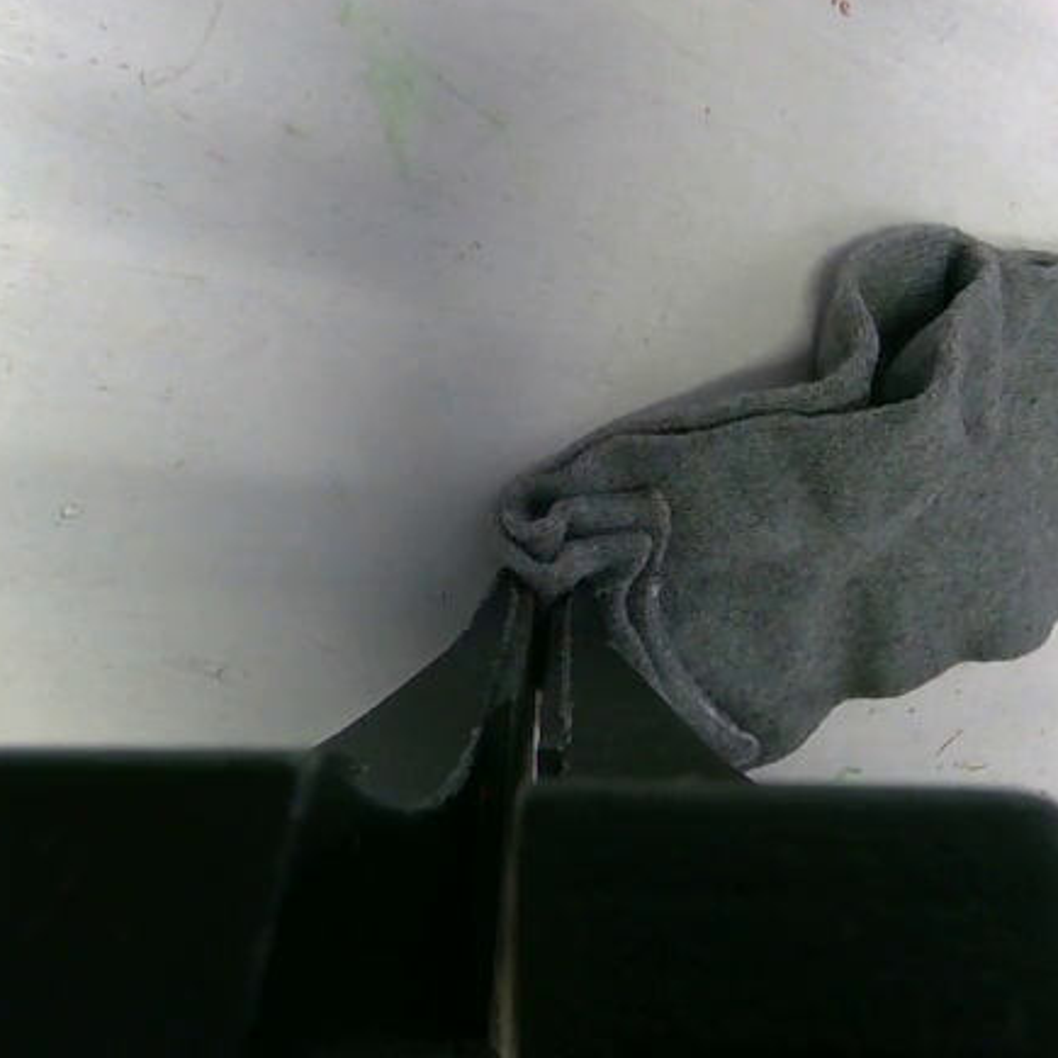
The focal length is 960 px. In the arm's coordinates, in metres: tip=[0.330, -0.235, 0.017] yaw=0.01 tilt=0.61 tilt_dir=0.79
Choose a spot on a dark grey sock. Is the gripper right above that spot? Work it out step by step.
Dark grey sock: pixel (1027, 439)
Spot straight below the gripper: (532, 568)
Error right in the image ≈ 0.100 m
Error up in the image ≈ 0.009 m
Image right, in the arm's axes = (cos(yaw), sin(yaw)) = (cos(0.01), sin(0.01)) = (1.000, 0.010)
Image up, in the arm's axes = (-sin(yaw), cos(yaw)) = (-0.010, 1.000)
Move = error right × image right + error up × image up = 0.100 × (1.000, 0.010) + 0.009 × (-0.010, 1.000) = (0.100, 0.010) m
Goal = tip + move = (0.330, -0.235) + (0.100, 0.010) = (0.430, -0.225) m
Distance to move = √(0.100² + 0.010²) = 0.100 m
Lined up (within 0.02 m)? 0.100 ≥ 0.02, so no
